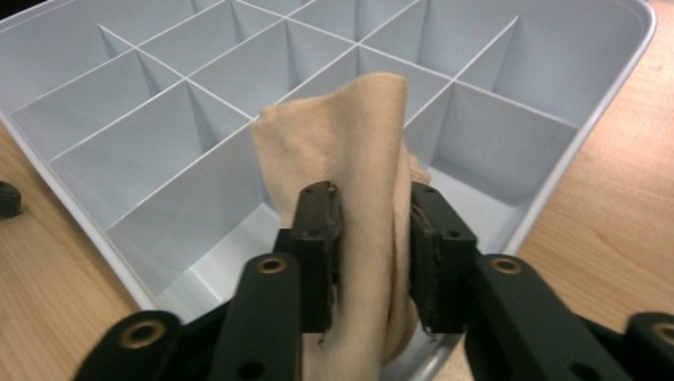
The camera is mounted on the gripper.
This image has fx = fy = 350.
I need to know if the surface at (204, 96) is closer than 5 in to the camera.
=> no
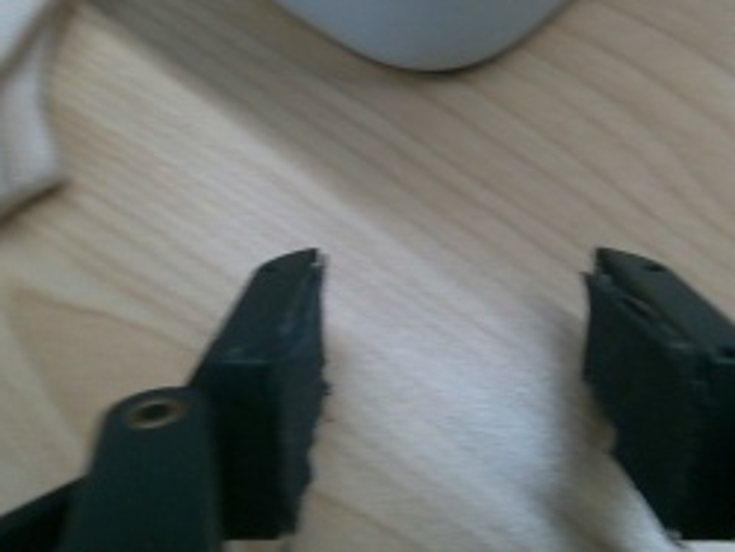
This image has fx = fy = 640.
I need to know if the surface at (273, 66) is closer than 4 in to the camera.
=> no
